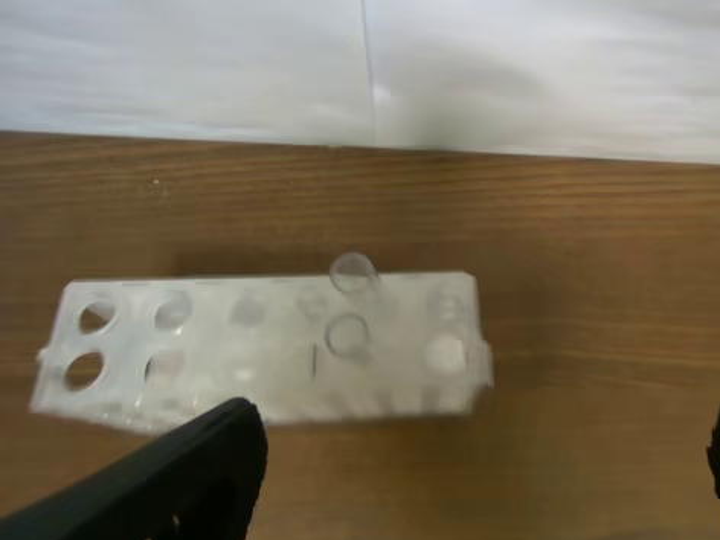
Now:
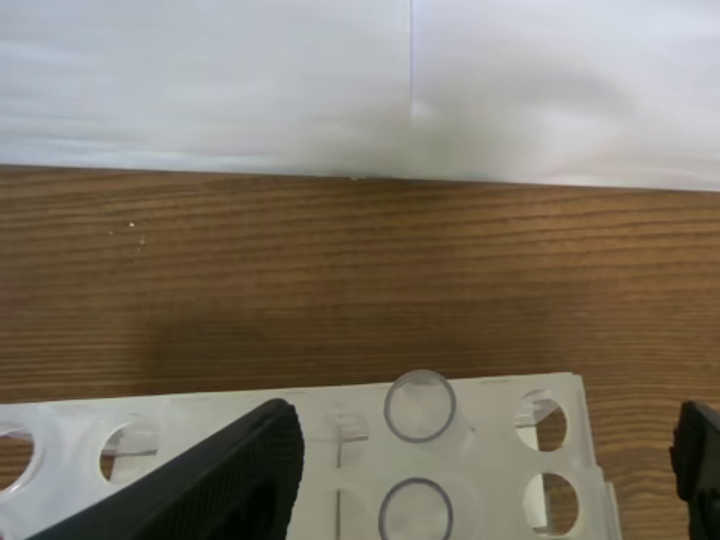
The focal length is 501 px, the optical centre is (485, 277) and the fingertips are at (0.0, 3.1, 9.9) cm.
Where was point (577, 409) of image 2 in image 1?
[469, 298]
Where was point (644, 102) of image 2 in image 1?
[556, 89]
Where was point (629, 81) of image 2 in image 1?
[541, 73]
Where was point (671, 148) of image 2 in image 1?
[585, 125]
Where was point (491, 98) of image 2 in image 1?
[436, 86]
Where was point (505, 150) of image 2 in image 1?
[452, 126]
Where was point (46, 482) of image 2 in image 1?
[123, 331]
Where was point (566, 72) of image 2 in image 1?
[491, 66]
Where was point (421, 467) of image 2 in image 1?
[350, 308]
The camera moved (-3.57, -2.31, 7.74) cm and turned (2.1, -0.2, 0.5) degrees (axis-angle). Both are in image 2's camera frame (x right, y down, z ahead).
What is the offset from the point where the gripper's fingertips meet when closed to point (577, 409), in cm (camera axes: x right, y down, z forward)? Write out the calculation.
Match in image 1: (469, 298)
Lens distortion: small
Corrected for the turn = (469, 298) rotated by (-2.1, 0.2, -0.5) degrees = (471, 317)
Parallax in x = 471 − 577 = -106 px
Pixels from centre = 471 − 485 = -14 px
Depth = (focal length × move right − pixels from centre × move ahead) ÷ parallax = (501 × (-3.57) − (-14) × 7.74) ÷ (-106) = (-1788.57 − (-108.36)) ÷ (-106) = -1680.21 ÷ (-106) = 15.9 cm
Right of the camera = (x − centre x) × depth ÷ focal length = (577 − 485) × 15.9 ÷ 501 = 2.9 cm
Down from the camera = (y − centre y) × depth ÷ focal length = (409 − 277) × 15.9 ÷ 501 = 4.2 cm
Offset = (right, down, depth) − fingertips = (2.9, 4.2, 15.9) − (0.0, 3.1, 9.9) = (2.9, 1.1, 6.0) cm
Would the fingertips close on that exact spot? no
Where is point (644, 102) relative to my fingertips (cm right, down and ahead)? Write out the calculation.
Match in image 1: (556, 89)
Lens distortion: small
Corrected for the turn = (556, 89) rotated by (-2.1, 0.2, -0.5) degrees = (555, 109)
Parallax in x = 555 − 644 = -89 px
Pixels from centre = 555 − 485 = 70 px
Depth = (focal length × move right − pixels from centre × move ahead) ÷ parallax = (501 × (-3.57) − 70 × 7.74) ÷ (-89) = (-1788.57 − 541.8) ÷ (-89) = -2330.37 ÷ (-89) = 26.2 cm
Right of the camera = (x − centre x) × depth ÷ focal length = (644 − 485) × 26.2 ÷ 501 = 8.3 cm
Down from the camera = (y − centre y) × depth ÷ focal length = (102 − 277) × 26.2 ÷ 501 = -9.2 cm
Offset = (right, down, depth) − fingertips = (8.3, -9.2, 26.2) − (0.0, 3.1, 9.9) = (8.3, -12.3, 16.3) cm
Would the fingertips close on that exact spot? no
